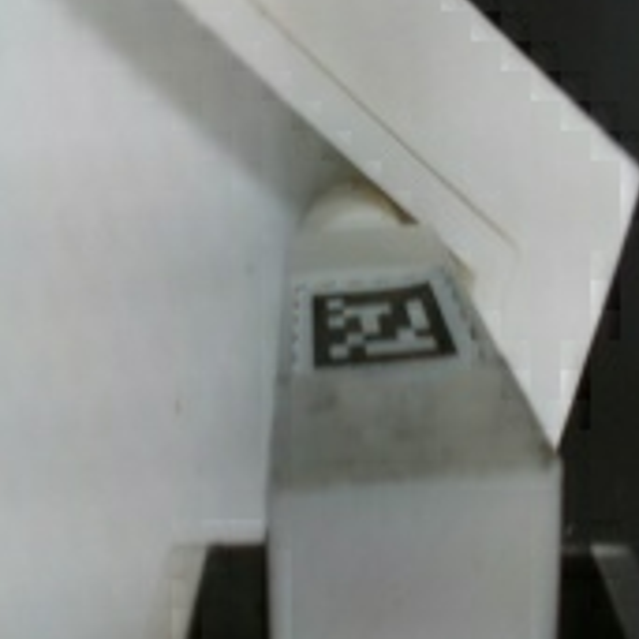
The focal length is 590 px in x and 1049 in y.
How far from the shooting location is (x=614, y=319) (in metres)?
0.157

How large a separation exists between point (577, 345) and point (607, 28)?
51mm

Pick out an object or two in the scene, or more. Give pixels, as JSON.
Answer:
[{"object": "leg post", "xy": [390, 424]}]

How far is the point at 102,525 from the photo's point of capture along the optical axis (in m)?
0.162

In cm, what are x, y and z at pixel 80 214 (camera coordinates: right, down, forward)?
(-5.9, -1.5, 15.0)

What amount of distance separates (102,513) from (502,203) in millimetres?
112

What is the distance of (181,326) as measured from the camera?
0.154 metres

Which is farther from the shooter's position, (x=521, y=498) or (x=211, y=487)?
(x=211, y=487)

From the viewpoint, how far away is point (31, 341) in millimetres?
155

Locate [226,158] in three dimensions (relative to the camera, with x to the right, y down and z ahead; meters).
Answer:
(-0.023, -0.023, 0.148)

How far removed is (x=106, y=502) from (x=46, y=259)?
0.126ft

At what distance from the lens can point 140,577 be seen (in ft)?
0.538

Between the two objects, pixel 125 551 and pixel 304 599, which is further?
pixel 125 551

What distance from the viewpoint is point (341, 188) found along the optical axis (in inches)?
5.68

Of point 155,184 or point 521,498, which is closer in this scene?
point 521,498

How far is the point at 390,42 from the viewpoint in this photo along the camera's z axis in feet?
0.395

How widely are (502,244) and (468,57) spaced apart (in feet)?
0.079

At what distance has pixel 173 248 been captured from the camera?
151 mm
